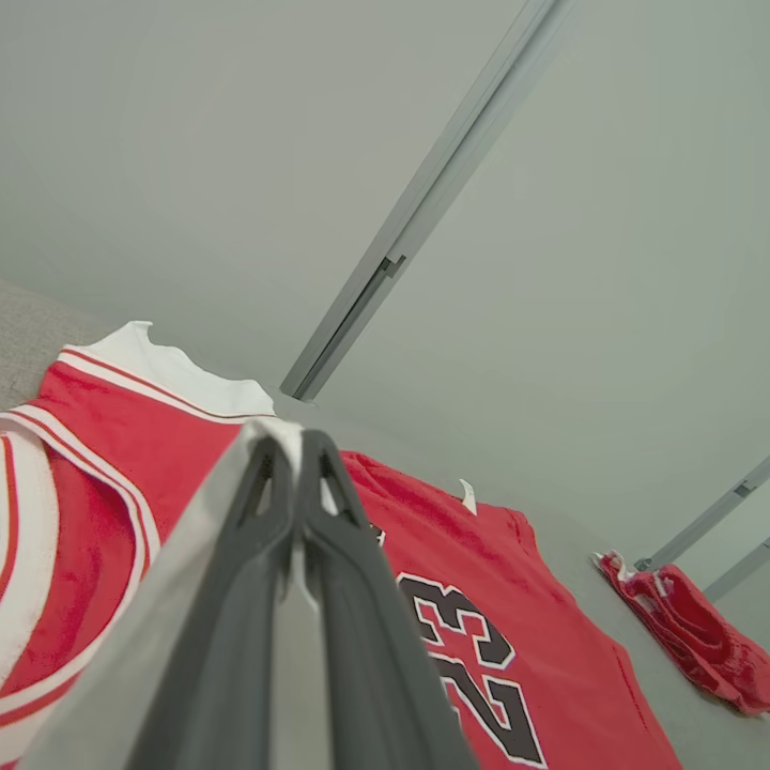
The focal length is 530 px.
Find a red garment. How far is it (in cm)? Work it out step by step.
Pixel: (719, 659)
Edges: (672, 658), (716, 612)
Size in the image = √((716 − 672)² + (658 − 612)²) = 64 px
True size ≈ 5.9 cm
Depth = focal length × true size ÷ size in the image = 530 × 5.9 ÷ 64 = 48.9 cm
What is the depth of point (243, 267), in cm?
70.5
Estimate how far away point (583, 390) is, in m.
0.927
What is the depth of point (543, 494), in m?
1.048
